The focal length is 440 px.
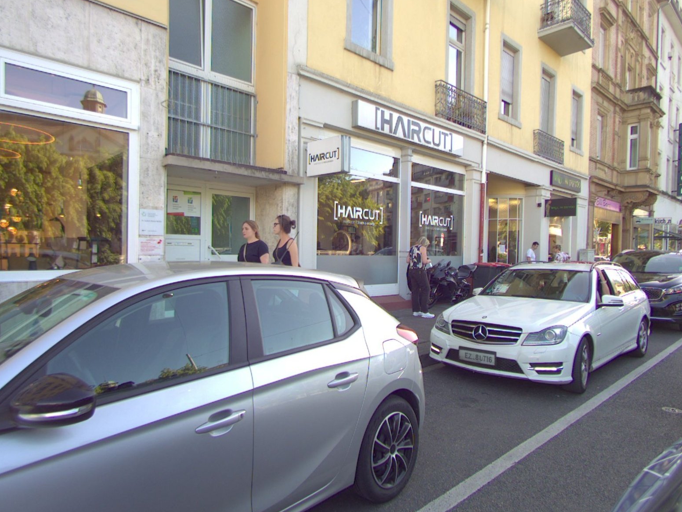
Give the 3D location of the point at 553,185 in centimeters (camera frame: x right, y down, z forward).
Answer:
(751, -242, 1610)

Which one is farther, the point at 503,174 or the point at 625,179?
the point at 625,179

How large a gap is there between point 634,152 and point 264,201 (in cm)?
2228

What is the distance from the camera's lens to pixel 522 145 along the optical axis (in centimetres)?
1402

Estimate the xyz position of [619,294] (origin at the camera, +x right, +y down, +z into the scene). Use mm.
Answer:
(3883, 516, 6451)

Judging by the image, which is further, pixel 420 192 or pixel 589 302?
pixel 420 192

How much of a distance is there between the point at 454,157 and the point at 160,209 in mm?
7855

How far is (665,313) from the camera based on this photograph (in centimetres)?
936

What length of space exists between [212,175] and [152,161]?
132cm

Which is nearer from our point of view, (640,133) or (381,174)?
(381,174)

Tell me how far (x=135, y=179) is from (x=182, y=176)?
1367mm

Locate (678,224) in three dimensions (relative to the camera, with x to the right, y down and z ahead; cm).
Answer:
(2331, -213, 3219)

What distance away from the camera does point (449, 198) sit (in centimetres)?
1250

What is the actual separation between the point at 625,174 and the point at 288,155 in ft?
68.5

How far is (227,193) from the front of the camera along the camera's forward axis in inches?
308

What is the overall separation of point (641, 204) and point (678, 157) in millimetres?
11511

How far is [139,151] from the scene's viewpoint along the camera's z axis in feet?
19.2

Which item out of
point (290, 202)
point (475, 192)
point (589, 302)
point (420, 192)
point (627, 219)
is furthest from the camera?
point (627, 219)

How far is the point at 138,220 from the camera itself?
19.2ft

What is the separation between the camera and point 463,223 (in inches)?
494

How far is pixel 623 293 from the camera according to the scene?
6.56 metres

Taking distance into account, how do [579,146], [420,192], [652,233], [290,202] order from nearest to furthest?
[290,202]
[420,192]
[579,146]
[652,233]

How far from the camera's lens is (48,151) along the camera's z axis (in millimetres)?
10099
